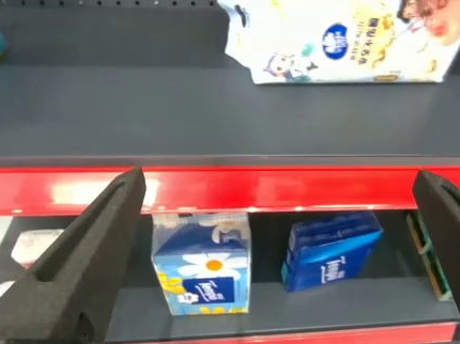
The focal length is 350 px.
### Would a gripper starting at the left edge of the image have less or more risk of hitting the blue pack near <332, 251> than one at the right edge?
less

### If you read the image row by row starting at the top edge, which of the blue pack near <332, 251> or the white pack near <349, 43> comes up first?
the white pack

